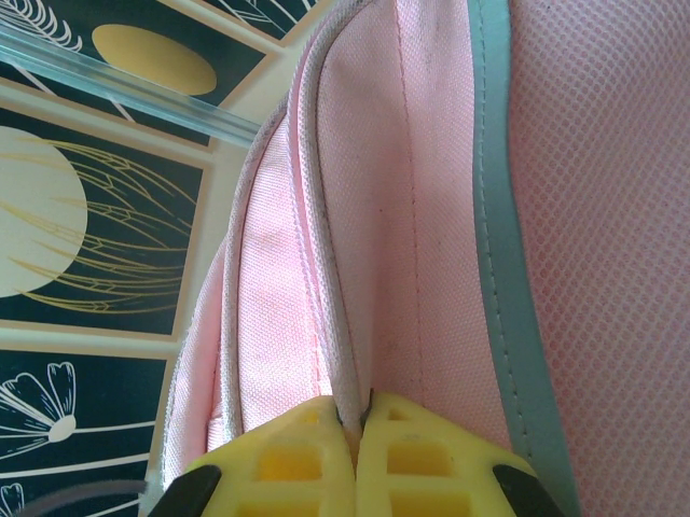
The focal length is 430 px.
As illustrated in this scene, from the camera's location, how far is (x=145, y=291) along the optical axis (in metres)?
0.721

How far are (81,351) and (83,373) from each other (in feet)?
0.113

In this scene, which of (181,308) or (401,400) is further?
(181,308)

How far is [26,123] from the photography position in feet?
2.093

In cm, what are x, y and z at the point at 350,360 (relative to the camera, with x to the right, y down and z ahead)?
(0.1, 1.8, 8.0)

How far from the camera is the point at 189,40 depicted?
1.904 ft

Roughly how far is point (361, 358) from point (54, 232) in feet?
2.405

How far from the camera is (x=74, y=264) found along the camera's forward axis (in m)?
0.668

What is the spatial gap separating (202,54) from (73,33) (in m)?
0.181

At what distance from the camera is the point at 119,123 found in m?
0.708

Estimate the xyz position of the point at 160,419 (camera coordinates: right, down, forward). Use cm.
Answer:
(-31.6, 26.8, 72.4)

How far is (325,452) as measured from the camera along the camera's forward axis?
0.068m

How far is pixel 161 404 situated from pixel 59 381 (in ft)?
0.516

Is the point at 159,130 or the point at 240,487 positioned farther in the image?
the point at 159,130

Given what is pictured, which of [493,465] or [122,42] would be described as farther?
[122,42]

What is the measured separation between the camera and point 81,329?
0.669m

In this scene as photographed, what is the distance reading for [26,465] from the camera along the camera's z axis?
0.624 m
